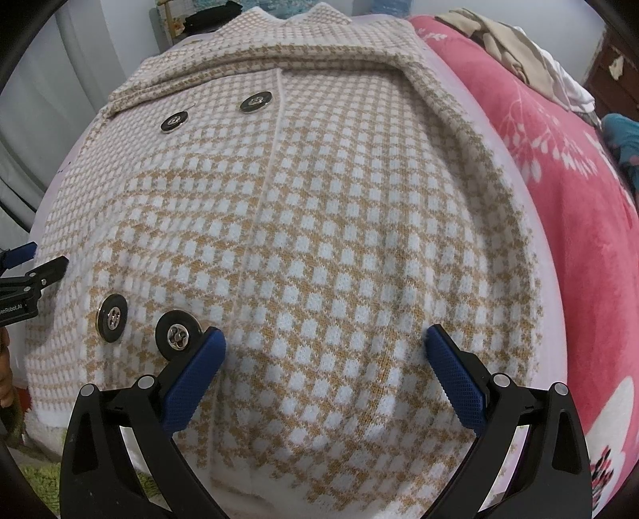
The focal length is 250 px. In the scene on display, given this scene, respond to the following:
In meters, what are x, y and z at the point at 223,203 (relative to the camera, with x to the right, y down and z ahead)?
(-0.053, -0.030, 0.120)

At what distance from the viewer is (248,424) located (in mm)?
85

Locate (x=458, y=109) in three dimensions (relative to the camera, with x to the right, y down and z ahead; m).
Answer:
(0.096, -0.109, 0.137)

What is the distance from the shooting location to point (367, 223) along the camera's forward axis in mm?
123

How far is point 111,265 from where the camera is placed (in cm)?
9.6

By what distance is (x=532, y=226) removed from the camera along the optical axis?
0.097 metres

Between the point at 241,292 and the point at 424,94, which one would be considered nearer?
the point at 241,292

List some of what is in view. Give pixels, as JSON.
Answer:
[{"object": "blanket", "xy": [559, 224]}]

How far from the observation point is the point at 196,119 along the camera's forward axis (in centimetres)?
15.5

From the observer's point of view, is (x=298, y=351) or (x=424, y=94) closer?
(x=298, y=351)

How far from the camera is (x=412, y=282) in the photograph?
0.109 meters

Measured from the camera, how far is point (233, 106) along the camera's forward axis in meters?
0.160

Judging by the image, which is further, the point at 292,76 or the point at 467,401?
the point at 292,76

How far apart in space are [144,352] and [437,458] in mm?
143

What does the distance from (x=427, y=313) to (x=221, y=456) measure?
11.5cm

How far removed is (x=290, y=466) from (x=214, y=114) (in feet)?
0.748

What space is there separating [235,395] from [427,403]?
82 millimetres

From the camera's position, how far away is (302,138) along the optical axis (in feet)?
0.477
